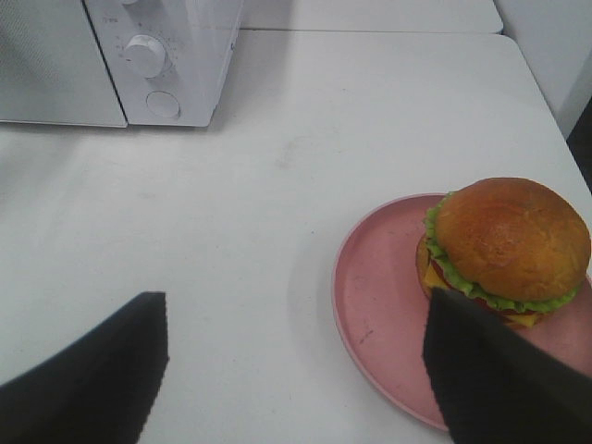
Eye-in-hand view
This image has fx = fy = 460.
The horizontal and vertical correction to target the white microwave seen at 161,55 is 12 centimetres to the left and 5 centimetres up.
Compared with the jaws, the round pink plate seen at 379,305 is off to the right.
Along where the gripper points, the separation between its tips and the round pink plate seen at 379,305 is 23 centimetres.
